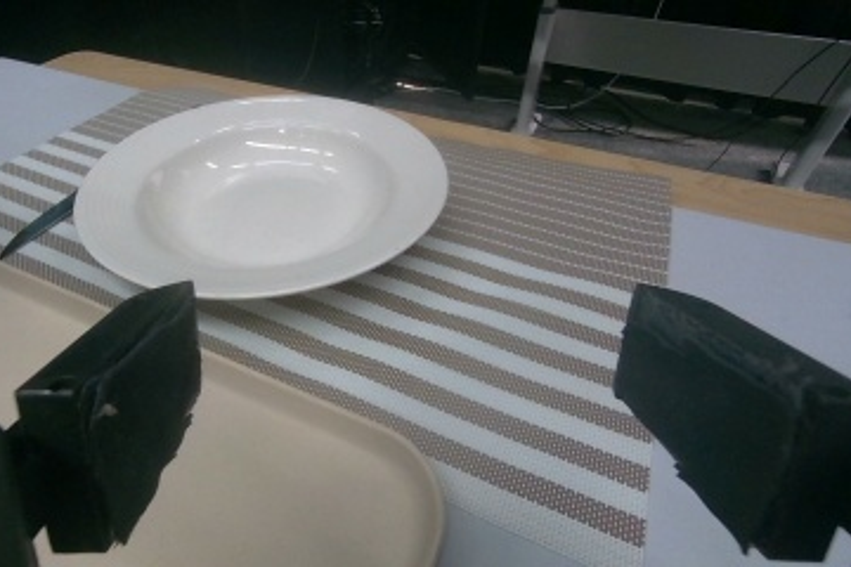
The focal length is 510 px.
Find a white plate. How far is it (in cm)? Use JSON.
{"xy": [263, 194], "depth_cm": 33.5}
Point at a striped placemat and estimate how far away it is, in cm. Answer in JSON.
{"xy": [459, 346], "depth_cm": 25.0}
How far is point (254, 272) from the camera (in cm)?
25.5
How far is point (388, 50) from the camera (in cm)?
192.7
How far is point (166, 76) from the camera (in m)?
0.548
